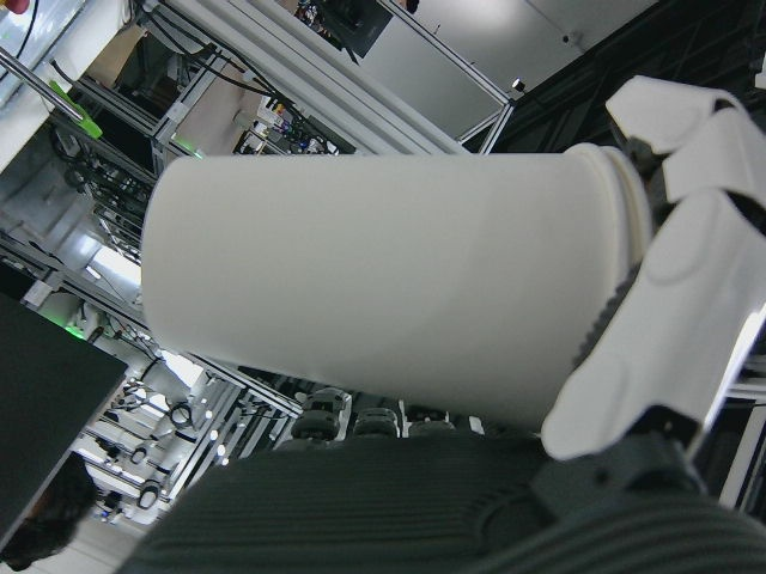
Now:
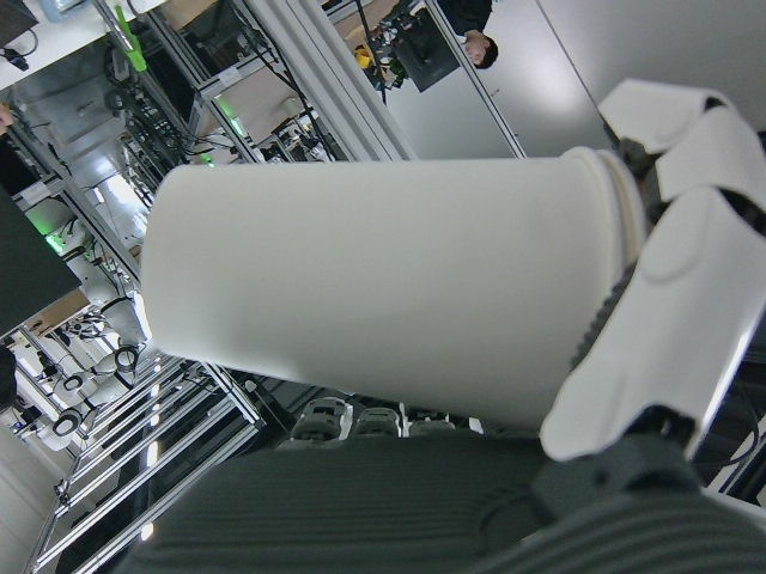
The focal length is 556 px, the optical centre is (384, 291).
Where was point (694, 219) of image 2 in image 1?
moved
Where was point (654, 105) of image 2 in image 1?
moved
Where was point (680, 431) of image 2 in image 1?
on the gripper
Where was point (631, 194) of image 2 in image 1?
moved
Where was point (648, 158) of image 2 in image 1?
on the gripper
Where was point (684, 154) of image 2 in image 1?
moved
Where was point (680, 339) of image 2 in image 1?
moved
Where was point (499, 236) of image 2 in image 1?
moved
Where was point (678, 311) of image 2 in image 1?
moved
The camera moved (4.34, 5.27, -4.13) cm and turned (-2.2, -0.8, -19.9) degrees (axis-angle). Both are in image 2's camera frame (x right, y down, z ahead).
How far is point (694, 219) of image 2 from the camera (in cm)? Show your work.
In image 1: it moved, so can't triangulate
Depth ~ 8.1 cm
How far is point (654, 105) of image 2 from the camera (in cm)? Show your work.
In image 1: it moved, so can't triangulate
Depth ~ 10.3 cm
